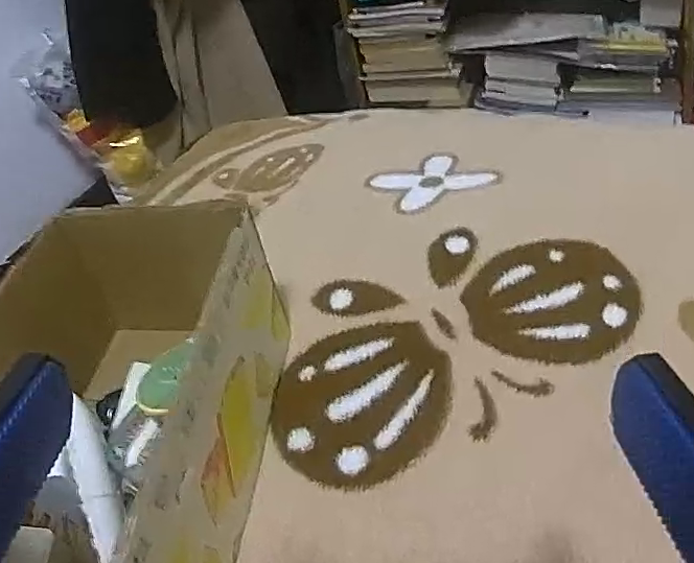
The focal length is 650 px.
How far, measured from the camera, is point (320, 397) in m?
0.386

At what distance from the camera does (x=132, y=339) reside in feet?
1.481

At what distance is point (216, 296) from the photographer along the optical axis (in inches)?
12.23

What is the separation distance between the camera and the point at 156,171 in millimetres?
1294

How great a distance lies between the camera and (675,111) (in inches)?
44.10

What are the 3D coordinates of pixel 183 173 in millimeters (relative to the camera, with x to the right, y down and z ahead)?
(-179, -114, 681)

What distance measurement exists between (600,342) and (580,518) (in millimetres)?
121

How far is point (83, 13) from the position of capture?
1057 millimetres

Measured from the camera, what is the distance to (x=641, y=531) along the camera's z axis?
0.278 m

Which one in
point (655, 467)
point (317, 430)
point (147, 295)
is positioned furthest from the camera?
point (147, 295)

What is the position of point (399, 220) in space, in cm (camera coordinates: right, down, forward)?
(4.1, -4.7, 50.2)

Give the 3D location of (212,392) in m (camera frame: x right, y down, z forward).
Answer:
(-0.063, 0.053, 0.299)

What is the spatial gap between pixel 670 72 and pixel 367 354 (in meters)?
1.014

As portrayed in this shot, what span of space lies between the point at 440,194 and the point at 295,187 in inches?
5.44

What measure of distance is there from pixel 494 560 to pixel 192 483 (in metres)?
0.146

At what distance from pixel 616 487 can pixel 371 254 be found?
0.814 feet

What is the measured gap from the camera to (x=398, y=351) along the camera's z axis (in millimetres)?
403

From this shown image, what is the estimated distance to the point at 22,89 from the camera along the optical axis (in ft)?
3.925

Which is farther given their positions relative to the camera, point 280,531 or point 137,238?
point 137,238

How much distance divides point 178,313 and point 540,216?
0.900 ft

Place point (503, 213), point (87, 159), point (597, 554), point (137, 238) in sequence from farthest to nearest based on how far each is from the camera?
point (87, 159)
point (503, 213)
point (137, 238)
point (597, 554)

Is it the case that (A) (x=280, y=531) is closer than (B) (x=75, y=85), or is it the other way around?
(A) (x=280, y=531)
